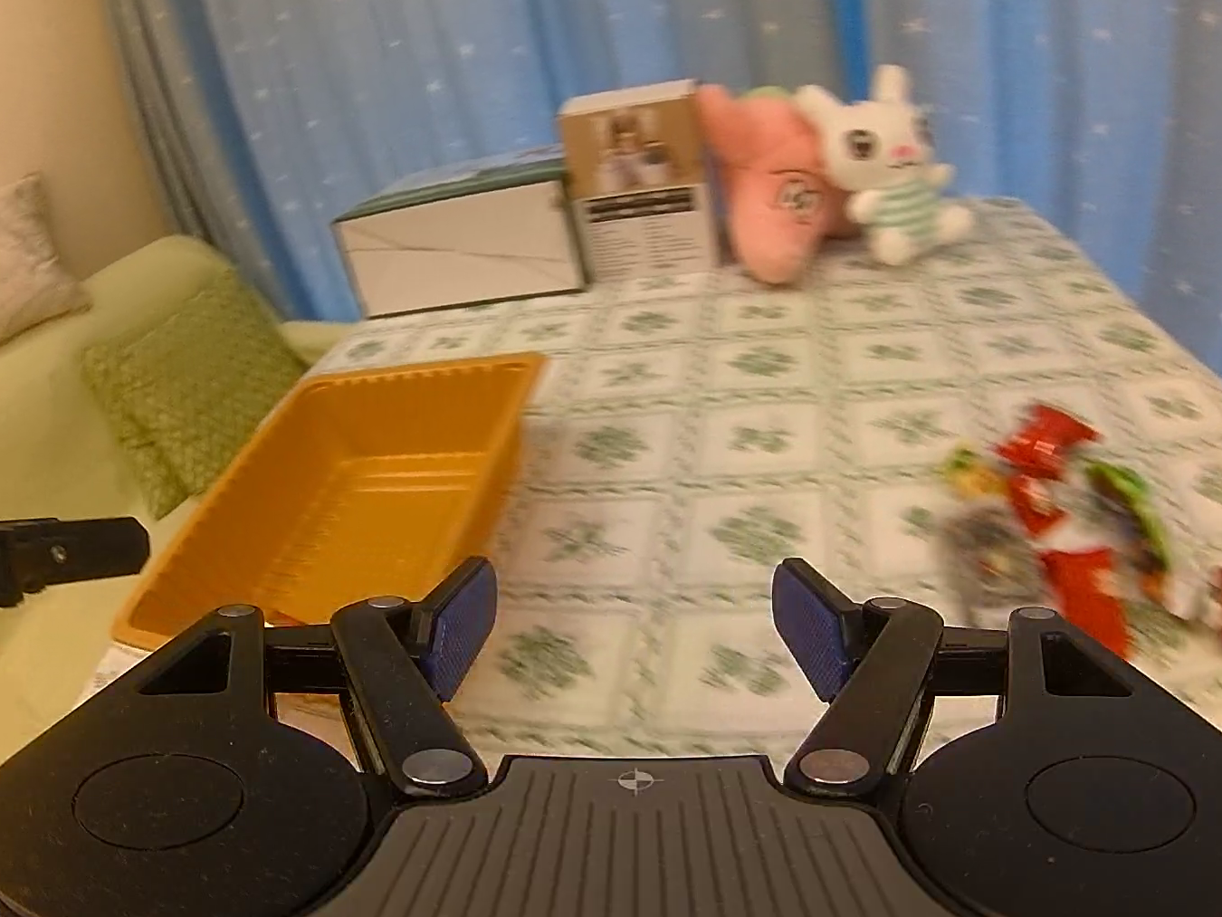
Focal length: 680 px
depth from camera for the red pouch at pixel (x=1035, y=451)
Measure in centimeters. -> 33.8 centimeters or so.
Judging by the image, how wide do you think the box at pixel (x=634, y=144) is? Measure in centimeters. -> I'd put it at 13.6 centimeters.
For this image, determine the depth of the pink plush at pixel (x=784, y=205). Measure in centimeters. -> 61.4 centimeters, roughly.
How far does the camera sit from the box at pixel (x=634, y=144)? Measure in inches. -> 24.1 inches, roughly.
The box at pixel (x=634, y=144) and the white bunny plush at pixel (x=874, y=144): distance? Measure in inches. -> I get 8.9 inches.
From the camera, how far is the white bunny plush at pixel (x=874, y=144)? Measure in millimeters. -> Approximately 556 millimeters.
